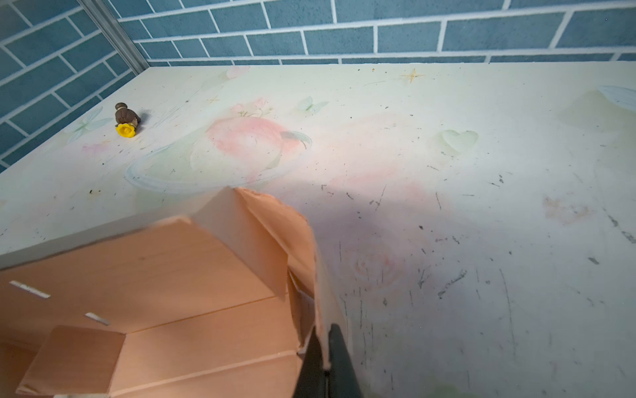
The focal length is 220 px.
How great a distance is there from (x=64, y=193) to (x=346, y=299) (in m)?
0.434

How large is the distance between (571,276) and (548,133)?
0.141 m

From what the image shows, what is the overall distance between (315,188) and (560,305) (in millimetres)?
200

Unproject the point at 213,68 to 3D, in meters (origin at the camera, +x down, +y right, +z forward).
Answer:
(-0.279, -0.236, 0.479)

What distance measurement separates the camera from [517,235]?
6.68 inches

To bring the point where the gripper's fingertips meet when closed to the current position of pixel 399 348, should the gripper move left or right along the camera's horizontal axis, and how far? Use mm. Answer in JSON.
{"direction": "right", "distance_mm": 50}

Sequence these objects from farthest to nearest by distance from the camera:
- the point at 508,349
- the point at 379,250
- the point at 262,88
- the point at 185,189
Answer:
the point at 262,88
the point at 185,189
the point at 379,250
the point at 508,349

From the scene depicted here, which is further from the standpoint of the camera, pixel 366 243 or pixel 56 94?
pixel 56 94

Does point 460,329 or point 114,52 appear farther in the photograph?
point 114,52

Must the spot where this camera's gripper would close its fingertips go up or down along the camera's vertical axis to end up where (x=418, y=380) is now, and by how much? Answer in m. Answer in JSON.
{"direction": "down", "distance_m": 0.046}

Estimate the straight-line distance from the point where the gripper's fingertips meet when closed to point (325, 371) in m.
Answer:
0.025

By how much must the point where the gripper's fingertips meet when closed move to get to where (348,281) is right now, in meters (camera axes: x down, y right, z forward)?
(0.003, 0.021, 0.080)

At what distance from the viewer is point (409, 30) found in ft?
1.038

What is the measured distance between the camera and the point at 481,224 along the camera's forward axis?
180 mm

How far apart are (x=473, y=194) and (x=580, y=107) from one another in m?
0.158

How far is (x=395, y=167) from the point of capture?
0.753 feet

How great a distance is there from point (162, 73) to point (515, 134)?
2.266ft

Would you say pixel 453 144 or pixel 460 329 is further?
pixel 453 144

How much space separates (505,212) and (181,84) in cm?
58.4

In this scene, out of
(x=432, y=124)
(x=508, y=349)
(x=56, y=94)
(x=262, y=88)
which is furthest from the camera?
(x=56, y=94)

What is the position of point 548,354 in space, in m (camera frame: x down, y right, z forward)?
(0.079, 0.130, 0.130)

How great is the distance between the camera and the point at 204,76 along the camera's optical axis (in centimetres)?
46.7

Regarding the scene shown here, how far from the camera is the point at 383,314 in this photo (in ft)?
0.518

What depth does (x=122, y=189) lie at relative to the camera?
0.302 metres

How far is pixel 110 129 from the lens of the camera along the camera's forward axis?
1.362 feet

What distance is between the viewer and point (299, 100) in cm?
33.9

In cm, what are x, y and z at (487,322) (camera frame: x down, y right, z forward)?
(6.8, 10.5, 14.4)
